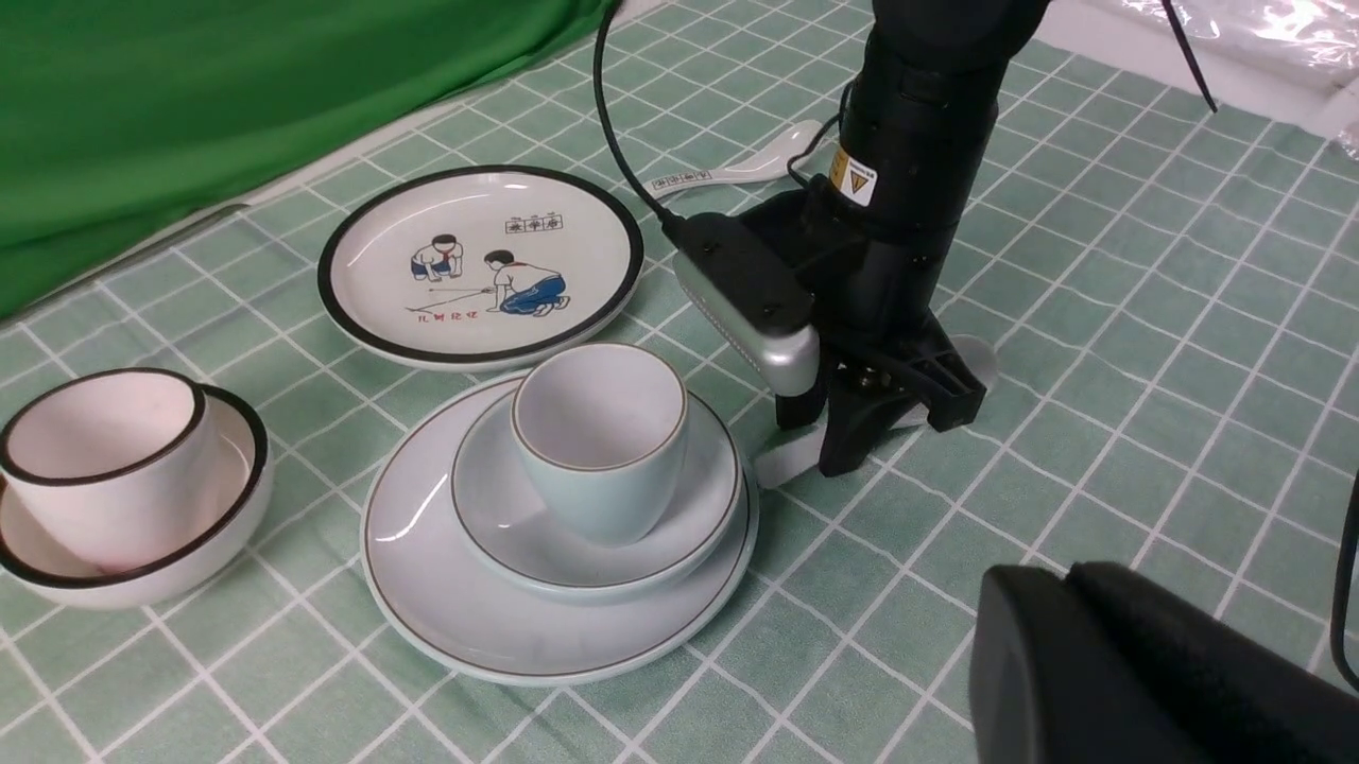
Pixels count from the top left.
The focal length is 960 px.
measured distance the spoon at (761, 168) to the cartoon plate at (479, 268): 209mm.
depth reading for the cartoon plate: 587mm.
the cup at (601, 399) real width: 69mm.
